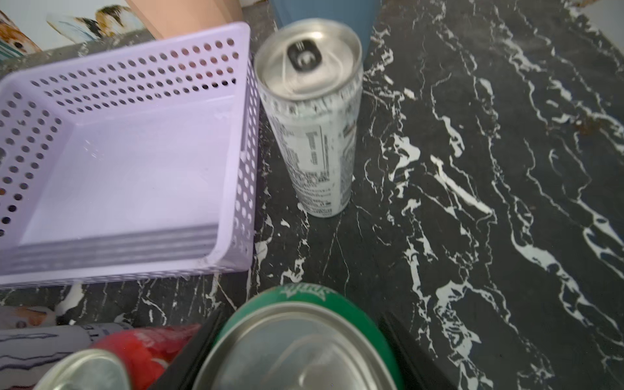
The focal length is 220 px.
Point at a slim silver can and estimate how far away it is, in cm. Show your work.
Position in the image: (308, 60)
Endpoints: (268, 118), (356, 118)
Size in pixels = 356 - 268 = 88 px
Physical size: about 4.9 cm
Distance from the camera = focal length * physical size / size in pixels = 220 * 4.9 / 88 = 12.2 cm
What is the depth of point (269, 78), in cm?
11.3
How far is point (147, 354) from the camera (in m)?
0.107
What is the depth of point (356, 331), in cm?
7.1
